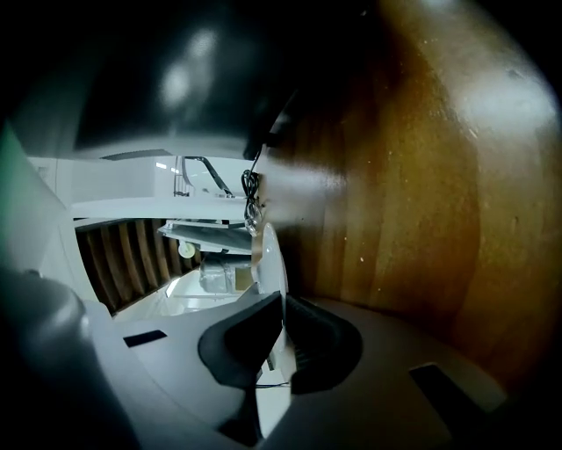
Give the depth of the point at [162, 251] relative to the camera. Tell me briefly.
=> That's 2.2 m.
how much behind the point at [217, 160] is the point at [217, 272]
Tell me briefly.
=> Something like 1.0 m.
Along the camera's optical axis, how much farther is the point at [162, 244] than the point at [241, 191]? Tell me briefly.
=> Approximately 0.7 m.
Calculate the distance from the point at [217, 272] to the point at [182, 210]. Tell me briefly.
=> It comes to 1.6 m.
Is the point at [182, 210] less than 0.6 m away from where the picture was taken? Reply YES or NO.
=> NO
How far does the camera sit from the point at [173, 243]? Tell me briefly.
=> It's about 2.5 m away.
